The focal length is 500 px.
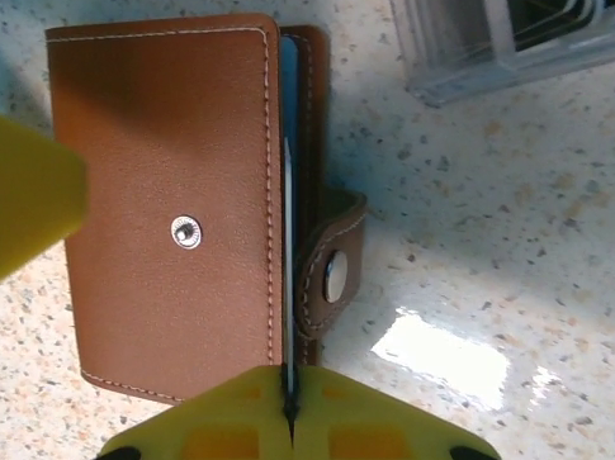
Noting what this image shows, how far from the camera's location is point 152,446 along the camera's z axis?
6.3 centimetres

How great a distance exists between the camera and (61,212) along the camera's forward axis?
9.5 centimetres

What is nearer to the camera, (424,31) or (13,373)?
(424,31)

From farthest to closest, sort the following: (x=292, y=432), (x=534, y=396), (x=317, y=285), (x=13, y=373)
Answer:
(x=13, y=373) > (x=534, y=396) > (x=317, y=285) > (x=292, y=432)

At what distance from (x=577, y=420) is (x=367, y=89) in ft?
0.33

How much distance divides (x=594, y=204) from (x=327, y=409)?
0.08 meters

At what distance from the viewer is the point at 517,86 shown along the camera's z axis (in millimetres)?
113

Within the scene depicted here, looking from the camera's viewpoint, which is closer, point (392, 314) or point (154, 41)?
point (154, 41)

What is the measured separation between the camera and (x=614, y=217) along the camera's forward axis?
0.12 meters

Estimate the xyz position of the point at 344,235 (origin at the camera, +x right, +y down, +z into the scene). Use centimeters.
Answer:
(0.9, 0.1, 11.7)

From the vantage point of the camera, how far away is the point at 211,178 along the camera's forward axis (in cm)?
12.0

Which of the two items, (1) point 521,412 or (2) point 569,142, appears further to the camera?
(1) point 521,412

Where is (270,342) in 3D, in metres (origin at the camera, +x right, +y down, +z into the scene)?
(-0.009, 0.028, 0.127)

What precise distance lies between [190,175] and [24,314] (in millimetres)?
107

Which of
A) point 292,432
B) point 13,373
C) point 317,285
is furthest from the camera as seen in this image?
point 13,373

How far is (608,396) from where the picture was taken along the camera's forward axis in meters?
0.13

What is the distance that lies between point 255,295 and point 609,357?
8.7 centimetres

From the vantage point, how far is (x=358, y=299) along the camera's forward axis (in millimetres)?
139

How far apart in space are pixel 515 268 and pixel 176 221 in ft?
0.28

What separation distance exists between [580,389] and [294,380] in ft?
0.28

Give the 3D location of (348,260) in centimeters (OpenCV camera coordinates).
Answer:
(1.0, 0.7, 12.3)

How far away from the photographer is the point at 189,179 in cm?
12.2

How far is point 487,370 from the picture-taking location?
13.4cm
